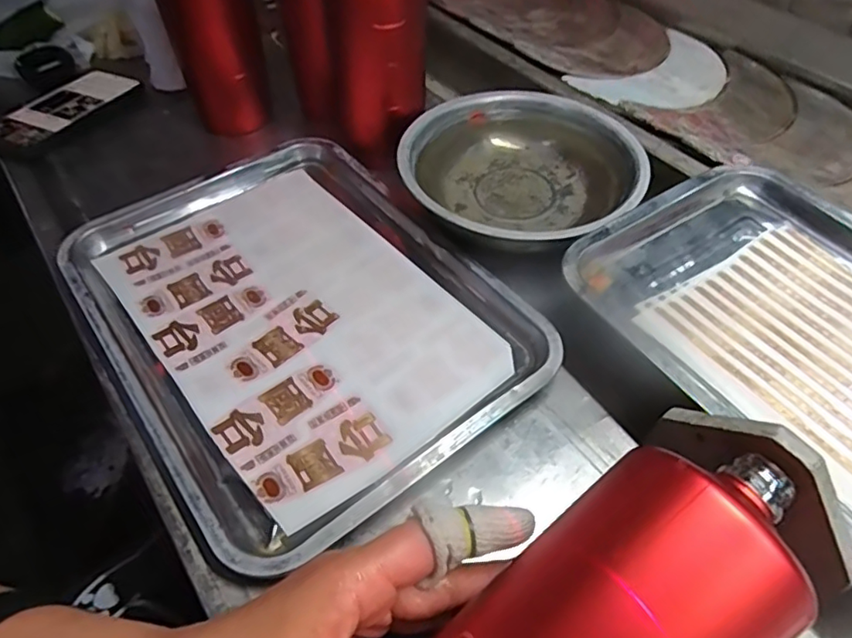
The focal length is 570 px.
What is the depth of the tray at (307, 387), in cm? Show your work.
Edges: (192, 521), (553, 325)
Actual size ≈ 31.4 cm
Size in the image = √((553 - 192)² + (521 - 325)²) = 411 px
Depth = focal length × actual size / size in the image = 570 × 31.4 / 411 = 43.5 cm
